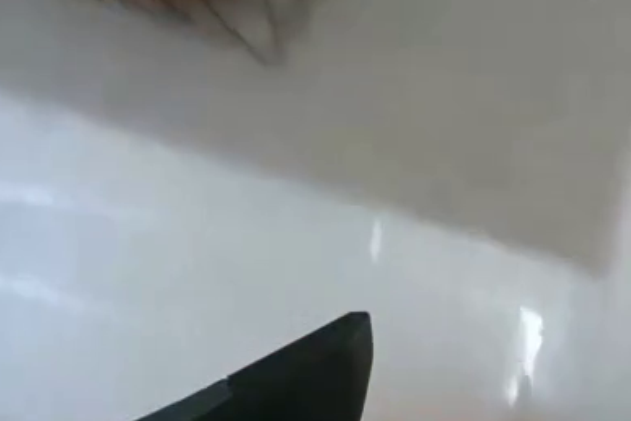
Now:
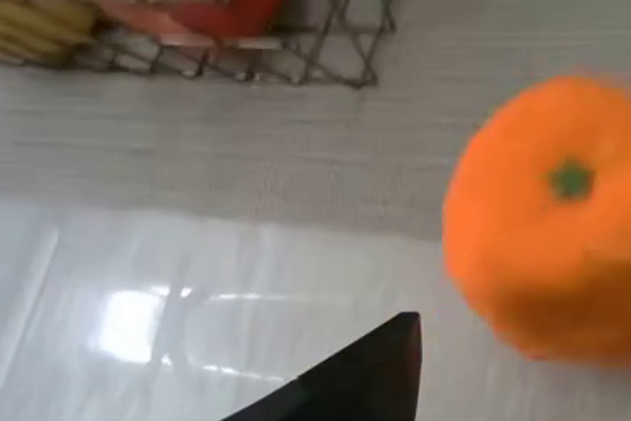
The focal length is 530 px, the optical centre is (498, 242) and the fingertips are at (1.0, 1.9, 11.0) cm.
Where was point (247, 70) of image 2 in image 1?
[164, 14]
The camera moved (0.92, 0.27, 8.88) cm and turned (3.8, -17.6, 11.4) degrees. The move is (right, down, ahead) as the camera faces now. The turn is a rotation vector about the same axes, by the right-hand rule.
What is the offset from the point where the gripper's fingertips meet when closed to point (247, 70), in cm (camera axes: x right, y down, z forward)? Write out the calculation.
In image 1: (164, 14)
Lens distortion: small
Corrected for the turn = (164, 14) rotated by (-3.8, 17.6, -11.4) degrees = (335, 126)
Disparity in x = 335 - 247 = 88 px
Pixels from centre = 335 - 498 = -163 px
Depth = (focal length * move right - pixels from centre * move ahead) / disparity = (530 * 0.92 - (-163) * 8.88) / 88 = (487.6 - (-1447.44)) / 88 = 1935.04 / 88 = 22.0 cm
Right of the camera: about -10.6 cm
Down from the camera: about -7.2 cm
From the fingertips = (right, down, depth) - fingertips = (-10.6, -7.2, 22.0) - (1.0, 1.9, 11.0) = (-11.6, -9.1, 11.0) cm
Between the fingers? no
